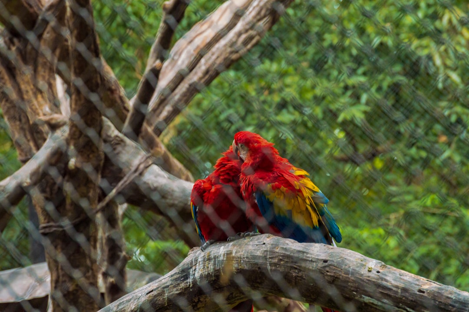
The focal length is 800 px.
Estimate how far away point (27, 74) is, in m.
3.032
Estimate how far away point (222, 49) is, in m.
3.044
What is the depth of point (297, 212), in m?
2.191
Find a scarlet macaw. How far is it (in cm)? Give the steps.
Pixel: (282, 194)
Edge pixels: (234, 135), (330, 244)
Span in the image = sqrt((330 - 234)^2 + (244 - 135)^2) = 145 px
Actual span: about 40.0 cm
Distance from the camera = focal length * actual span / span in the image = 800 * 40.0 / 145 = 220.7 cm
